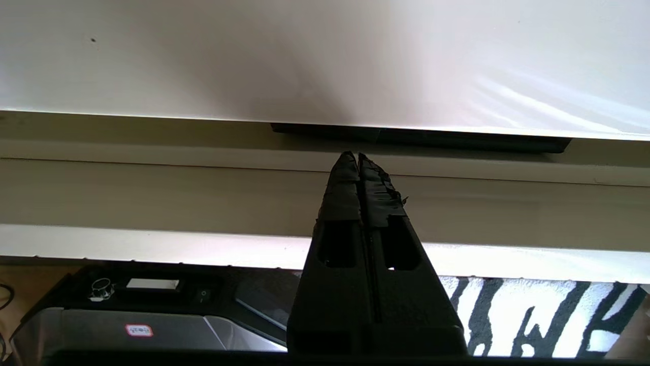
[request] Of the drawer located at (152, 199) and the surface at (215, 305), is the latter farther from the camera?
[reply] yes
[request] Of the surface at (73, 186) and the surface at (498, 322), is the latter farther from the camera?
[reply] yes
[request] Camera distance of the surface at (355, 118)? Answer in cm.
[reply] Approximately 13.1 centimetres.
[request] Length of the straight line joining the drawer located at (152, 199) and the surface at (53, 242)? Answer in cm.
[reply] Around 4.3 centimetres, point to point.
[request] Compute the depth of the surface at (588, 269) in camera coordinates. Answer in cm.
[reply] Depth: 13.7 centimetres.
